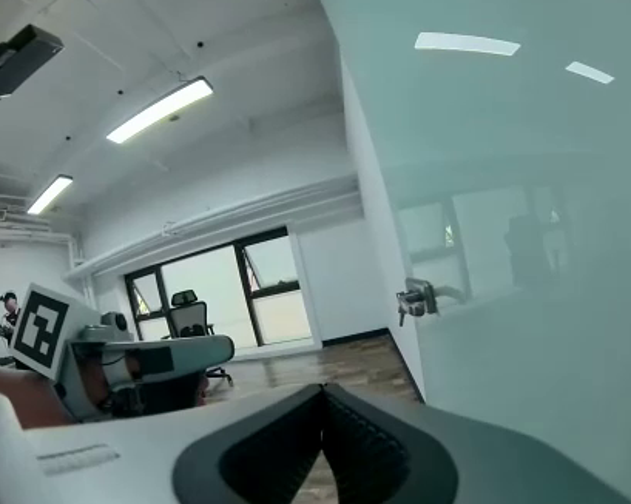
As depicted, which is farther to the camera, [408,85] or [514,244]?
[408,85]

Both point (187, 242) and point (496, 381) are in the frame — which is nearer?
point (496, 381)

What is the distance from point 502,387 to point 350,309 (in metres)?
2.731

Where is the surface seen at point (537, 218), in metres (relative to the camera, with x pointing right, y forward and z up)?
(0.197, 0.160, 0.034)

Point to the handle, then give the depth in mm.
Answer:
[417, 299], 513 mm

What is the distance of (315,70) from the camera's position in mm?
2302

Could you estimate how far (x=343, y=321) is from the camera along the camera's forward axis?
115.19 inches

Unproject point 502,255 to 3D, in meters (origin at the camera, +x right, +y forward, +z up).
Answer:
(0.213, 0.225, 0.000)

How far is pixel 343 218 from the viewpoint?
2.925m

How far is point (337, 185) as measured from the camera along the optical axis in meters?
2.649

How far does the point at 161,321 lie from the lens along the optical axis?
11.839 feet

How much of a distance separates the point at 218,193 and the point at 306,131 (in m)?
1.431

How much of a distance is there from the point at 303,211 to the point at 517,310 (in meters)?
2.874

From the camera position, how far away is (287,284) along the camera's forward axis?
3.270m

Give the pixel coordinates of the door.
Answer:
(583, 233)

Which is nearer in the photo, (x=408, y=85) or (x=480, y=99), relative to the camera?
(x=480, y=99)

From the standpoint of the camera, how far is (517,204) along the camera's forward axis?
0.602ft

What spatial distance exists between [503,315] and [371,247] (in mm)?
2688

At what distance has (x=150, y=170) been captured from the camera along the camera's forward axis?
10.642 ft
